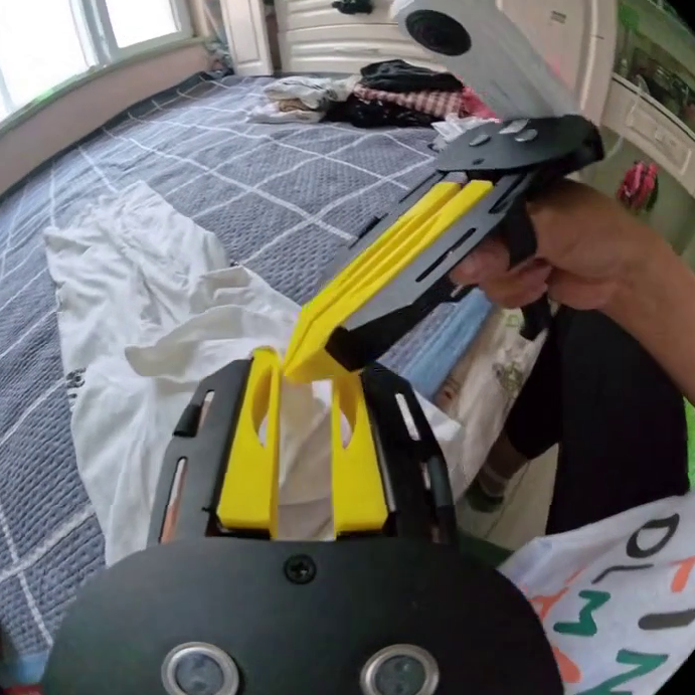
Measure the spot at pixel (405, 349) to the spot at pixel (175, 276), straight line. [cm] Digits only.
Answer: 26
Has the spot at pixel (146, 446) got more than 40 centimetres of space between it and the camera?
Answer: nope
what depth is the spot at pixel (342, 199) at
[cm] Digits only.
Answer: 41
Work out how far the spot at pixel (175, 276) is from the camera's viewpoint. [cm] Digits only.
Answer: 27
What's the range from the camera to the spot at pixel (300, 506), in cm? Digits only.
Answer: 17
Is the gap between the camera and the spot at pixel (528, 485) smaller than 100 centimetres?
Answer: yep
